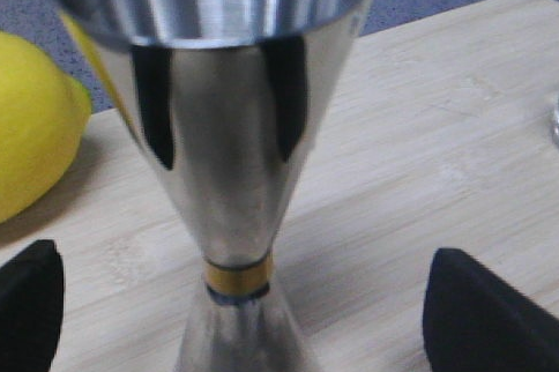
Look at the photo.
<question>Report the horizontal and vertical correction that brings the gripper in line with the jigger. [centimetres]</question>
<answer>0.5 to the left, then 5.2 up</answer>
